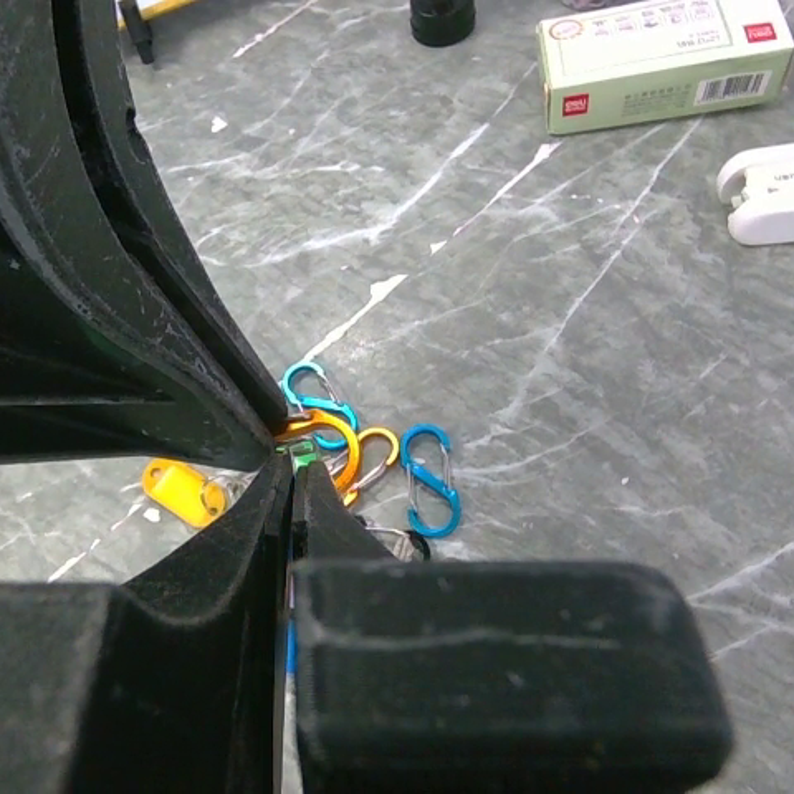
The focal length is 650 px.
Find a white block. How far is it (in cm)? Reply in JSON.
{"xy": [788, 166], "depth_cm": 28.8}
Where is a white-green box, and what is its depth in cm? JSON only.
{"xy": [667, 63], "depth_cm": 32.0}
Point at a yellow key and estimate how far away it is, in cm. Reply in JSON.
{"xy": [179, 492], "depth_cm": 31.3}
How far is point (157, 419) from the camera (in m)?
0.14
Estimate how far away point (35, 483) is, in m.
0.34
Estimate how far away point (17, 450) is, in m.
0.14
